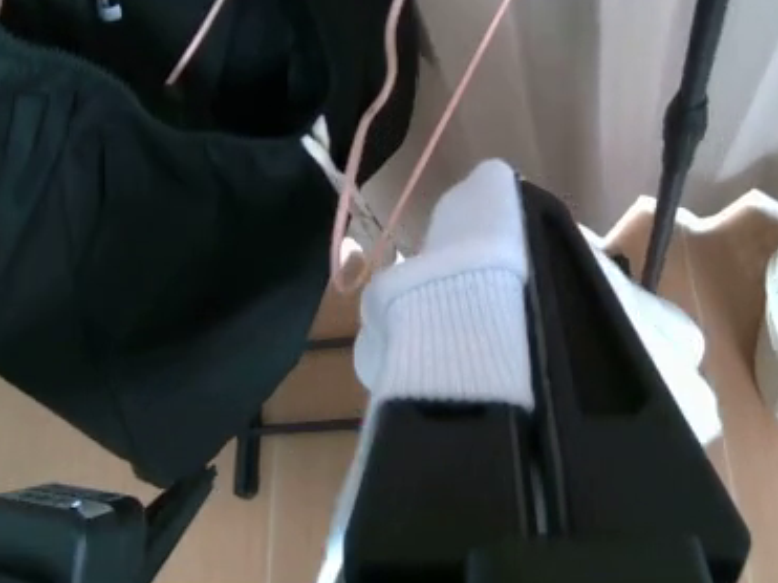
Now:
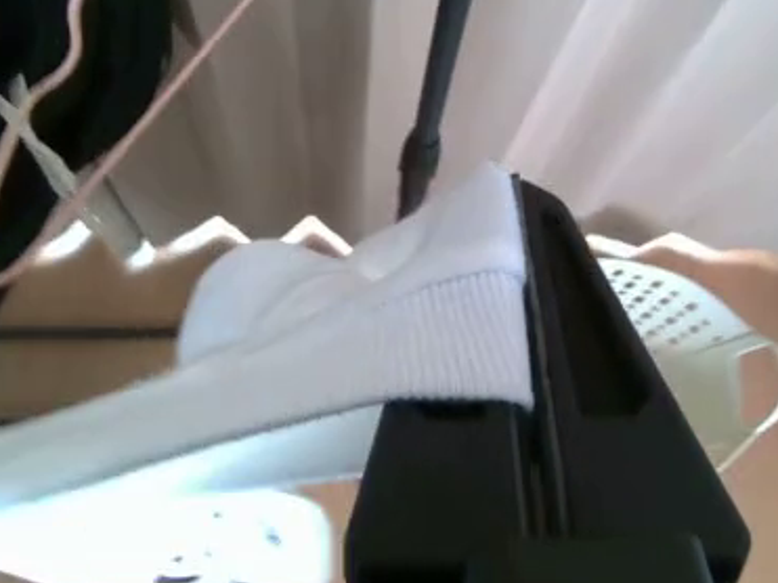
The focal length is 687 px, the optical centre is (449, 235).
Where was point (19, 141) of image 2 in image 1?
[322, 170]
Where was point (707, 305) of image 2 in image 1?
out of view
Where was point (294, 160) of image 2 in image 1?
[528, 152]
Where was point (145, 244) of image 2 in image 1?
[398, 255]
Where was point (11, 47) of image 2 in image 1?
[310, 88]
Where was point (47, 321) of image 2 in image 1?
[331, 332]
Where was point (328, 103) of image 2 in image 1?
[558, 90]
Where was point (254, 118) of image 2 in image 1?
[488, 118]
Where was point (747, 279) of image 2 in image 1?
out of view
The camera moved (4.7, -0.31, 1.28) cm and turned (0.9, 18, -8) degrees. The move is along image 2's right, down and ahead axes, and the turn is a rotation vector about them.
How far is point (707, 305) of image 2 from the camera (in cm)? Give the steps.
Same point in image 1: out of view, so can't triangulate
Estimated depth ~ 117.1 cm
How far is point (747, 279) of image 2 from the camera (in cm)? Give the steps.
Same point in image 1: out of view, so can't triangulate
Estimated depth ~ 156.4 cm
